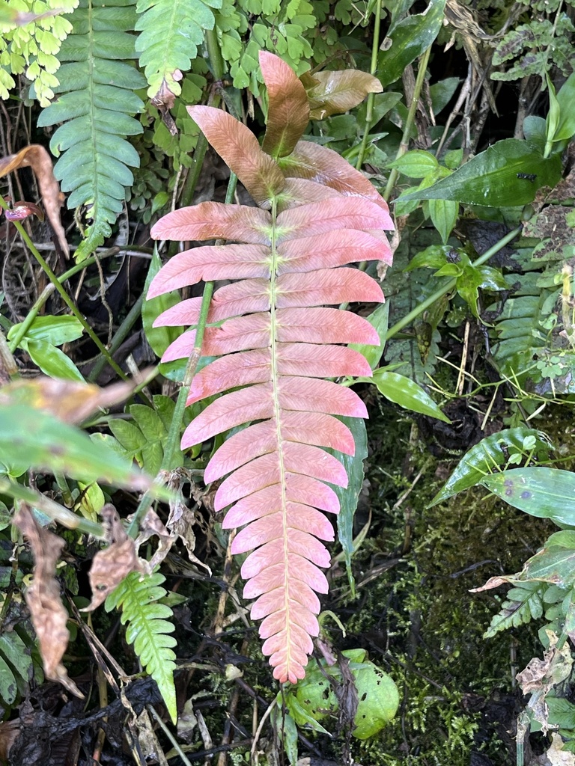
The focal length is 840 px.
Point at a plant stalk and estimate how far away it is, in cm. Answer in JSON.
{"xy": [183, 387], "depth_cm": 36.9}
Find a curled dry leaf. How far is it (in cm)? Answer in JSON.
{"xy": [46, 598], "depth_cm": 27.6}
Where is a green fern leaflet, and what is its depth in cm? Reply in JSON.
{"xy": [148, 629], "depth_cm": 40.3}
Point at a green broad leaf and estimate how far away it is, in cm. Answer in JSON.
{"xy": [350, 490], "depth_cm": 40.4}
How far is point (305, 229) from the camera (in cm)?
38.2
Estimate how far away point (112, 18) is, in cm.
41.3
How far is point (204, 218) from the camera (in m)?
0.375
